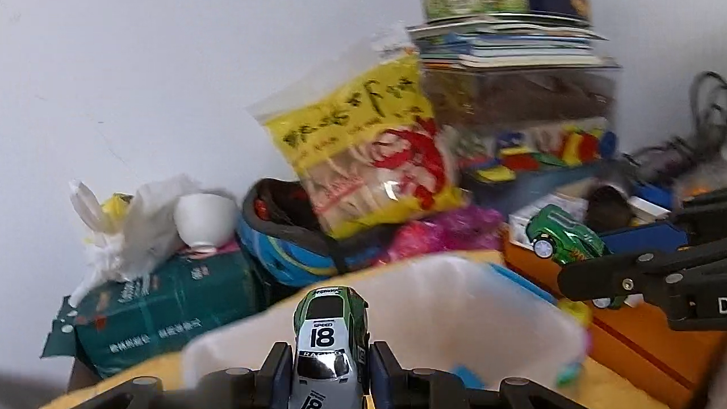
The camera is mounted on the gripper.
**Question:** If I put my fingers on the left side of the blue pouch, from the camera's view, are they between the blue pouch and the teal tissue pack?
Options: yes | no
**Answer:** yes

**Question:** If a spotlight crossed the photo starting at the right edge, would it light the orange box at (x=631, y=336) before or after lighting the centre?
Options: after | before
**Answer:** before

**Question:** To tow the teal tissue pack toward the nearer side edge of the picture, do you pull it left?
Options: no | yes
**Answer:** yes

